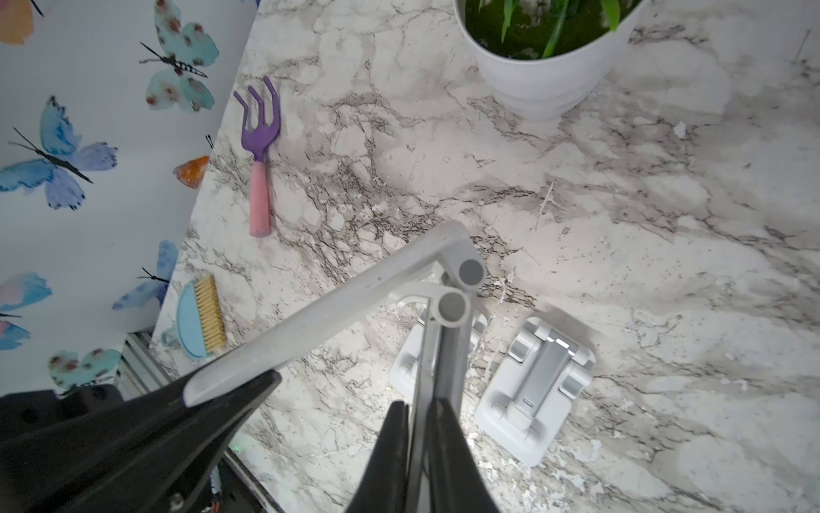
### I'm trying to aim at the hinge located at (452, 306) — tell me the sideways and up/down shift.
Move the gripper 12 millimetres to the right and 34 millimetres up.

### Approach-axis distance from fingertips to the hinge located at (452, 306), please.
11 millimetres in the pointing direction.

